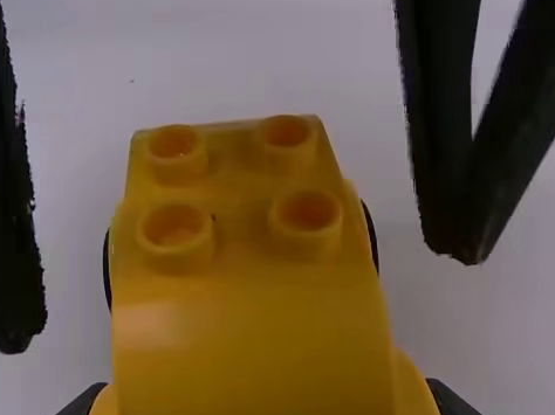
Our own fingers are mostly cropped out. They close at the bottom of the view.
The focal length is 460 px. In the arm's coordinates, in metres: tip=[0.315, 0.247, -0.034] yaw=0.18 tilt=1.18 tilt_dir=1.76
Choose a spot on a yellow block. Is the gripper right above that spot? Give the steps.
Yellow block: at (252, 364)
Going straight down, the gripper lands at: (269, 408)
Error right in the image ≈ 0.000 m
Error up in the image ≈ -0.012 m (measured parallel to the ground, though from here the point appears above the landing spot)
Image right, in the arm's axes = (cos(yaw), sin(yaw)) = (cos(0.18), sin(0.18)) = (0.984, 0.179)
Image up, in the arm's axes = (-sin(yaw), cos(yaw)) = (-0.179, 0.984)
Move = error right · image right + error up · image up = 0.000 · (0.984, 0.179) + (-0.012) · (-0.179, 0.984) = (0.002, -0.012) m
Goal = tip + move = (0.315, 0.247) + (0.002, -0.012) = (0.317, 0.235) m
Length of the move = √(0.002² + (-0.012)²) = 0.012 m
Lined up (within 0.02 m)? 0.012 < 0.02, so yes
